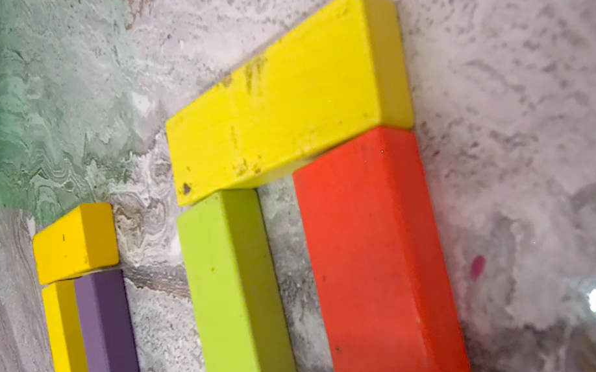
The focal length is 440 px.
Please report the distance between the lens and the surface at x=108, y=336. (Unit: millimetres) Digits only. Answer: 214
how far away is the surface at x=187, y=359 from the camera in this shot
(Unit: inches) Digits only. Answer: 7.3
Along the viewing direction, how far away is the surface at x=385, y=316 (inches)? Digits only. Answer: 3.6
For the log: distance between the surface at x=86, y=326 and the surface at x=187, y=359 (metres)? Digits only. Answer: 0.074
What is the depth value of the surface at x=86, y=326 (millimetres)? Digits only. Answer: 227
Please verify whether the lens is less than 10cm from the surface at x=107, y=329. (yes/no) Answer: no
